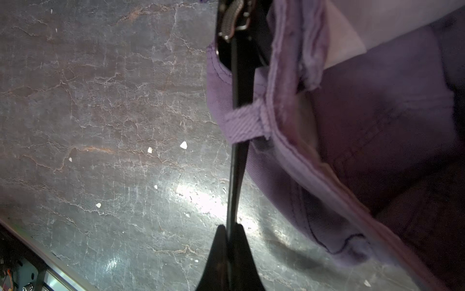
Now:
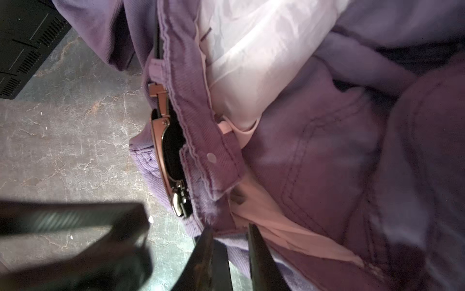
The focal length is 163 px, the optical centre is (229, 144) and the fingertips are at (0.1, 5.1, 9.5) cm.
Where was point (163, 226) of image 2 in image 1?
[198, 152]
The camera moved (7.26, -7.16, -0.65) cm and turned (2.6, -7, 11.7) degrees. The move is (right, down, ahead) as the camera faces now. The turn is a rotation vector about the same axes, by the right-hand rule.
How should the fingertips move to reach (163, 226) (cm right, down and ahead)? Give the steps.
In image 1: (198, 152)
Lens distortion: small, but non-square pixels can throw off triangulation
Depth ≈ 20.2 cm
Right of the camera ≈ -8.2 cm
Down from the camera ≈ 9.5 cm
Offset = (right, down, depth) - fingertips = (-8.2, 9.5, 20.2) - (0.1, 5.1, 9.5) = (-8.3, 4.4, 10.7) cm
Would the fingertips close on that exact spot? no
